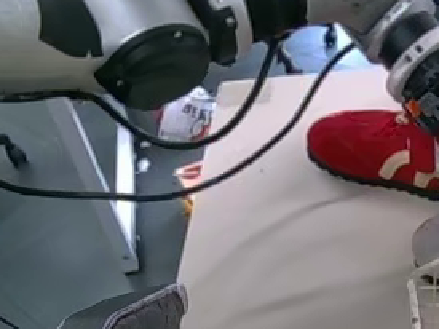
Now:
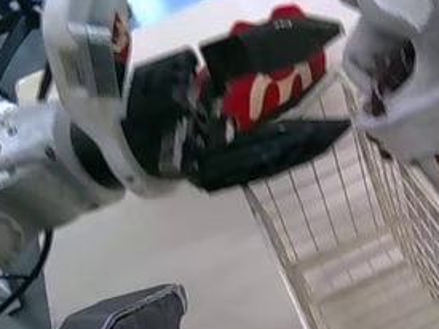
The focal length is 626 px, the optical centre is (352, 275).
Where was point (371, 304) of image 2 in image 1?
out of view
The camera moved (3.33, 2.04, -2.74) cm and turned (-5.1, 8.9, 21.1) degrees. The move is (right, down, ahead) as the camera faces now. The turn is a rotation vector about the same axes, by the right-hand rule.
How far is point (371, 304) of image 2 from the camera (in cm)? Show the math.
Same point in image 1: out of view, so can't triangulate
Estimated depth ≈ 38.2 cm
